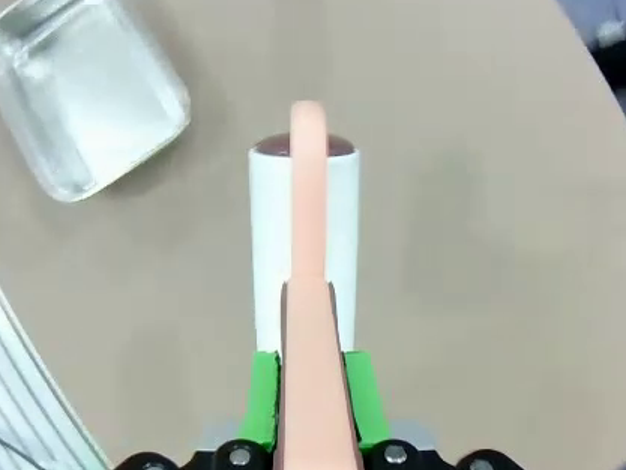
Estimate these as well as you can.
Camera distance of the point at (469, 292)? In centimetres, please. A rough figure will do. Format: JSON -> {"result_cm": 47}
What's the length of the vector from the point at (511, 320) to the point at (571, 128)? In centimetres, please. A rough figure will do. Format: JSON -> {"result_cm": 19}
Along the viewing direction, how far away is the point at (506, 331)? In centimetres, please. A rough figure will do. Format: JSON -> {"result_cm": 47}
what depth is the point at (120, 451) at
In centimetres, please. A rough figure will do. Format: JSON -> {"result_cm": 46}
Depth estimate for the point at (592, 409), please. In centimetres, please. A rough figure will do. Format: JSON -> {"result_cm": 48}
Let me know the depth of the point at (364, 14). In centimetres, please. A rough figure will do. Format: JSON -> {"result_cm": 45}
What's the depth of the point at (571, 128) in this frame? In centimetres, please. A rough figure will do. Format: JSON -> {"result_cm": 47}
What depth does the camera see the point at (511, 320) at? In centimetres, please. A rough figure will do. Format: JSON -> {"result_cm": 47}
